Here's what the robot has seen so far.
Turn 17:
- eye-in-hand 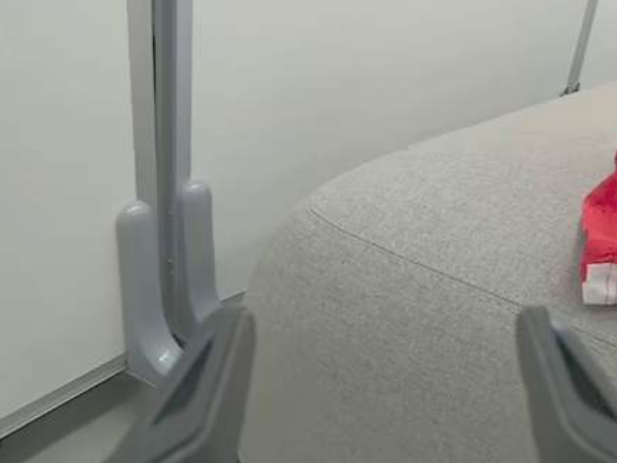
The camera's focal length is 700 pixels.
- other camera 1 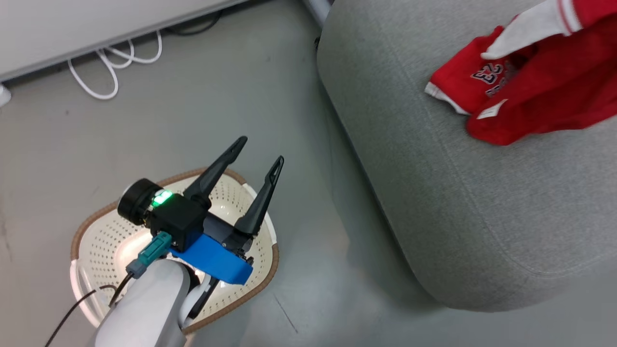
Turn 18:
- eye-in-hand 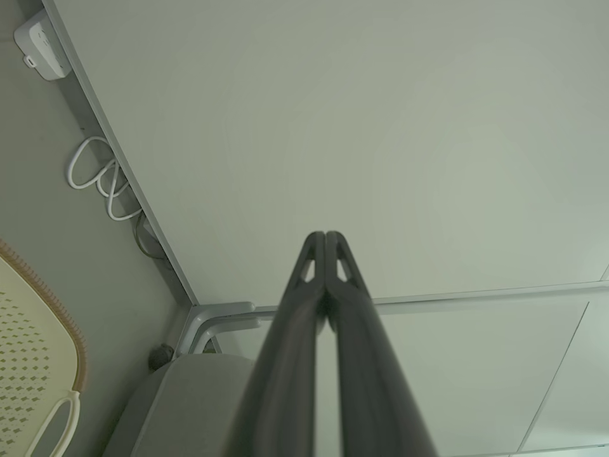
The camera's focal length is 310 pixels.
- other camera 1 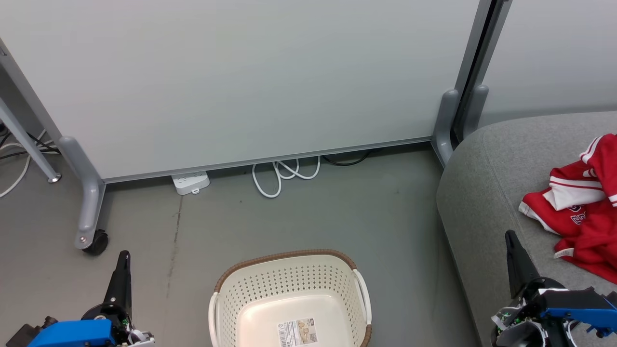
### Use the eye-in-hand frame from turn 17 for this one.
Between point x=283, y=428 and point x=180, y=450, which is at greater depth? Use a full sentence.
Between point x=283, y=428 and point x=180, y=450, the one lying at greater depth is point x=283, y=428.

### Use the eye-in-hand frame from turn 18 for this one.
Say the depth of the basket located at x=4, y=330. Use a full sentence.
Judging by eye, the basket located at x=4, y=330 is 0.424 m from the camera.

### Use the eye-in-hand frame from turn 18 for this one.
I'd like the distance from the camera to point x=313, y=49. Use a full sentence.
Point x=313, y=49 has a depth from the camera of 0.530 m.

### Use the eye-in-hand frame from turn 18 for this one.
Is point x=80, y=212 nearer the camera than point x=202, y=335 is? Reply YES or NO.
YES

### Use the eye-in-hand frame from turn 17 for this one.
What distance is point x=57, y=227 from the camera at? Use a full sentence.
The camera's distance to point x=57, y=227 comes out to 0.634 m.

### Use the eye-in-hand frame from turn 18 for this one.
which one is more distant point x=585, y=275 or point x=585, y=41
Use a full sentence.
Depth comparison of point x=585, y=275 and point x=585, y=41: the farther is point x=585, y=275.

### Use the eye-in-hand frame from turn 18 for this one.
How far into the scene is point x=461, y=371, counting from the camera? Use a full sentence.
The distance between the lens and point x=461, y=371 is 1.067 m.

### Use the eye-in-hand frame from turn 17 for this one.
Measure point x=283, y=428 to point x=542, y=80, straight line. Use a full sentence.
Taking depth into account, point x=283, y=428 and point x=542, y=80 are 1.133 m apart.

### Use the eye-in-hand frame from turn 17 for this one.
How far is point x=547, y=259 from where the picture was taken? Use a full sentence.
The camera depth at point x=547, y=259 is 0.389 m.

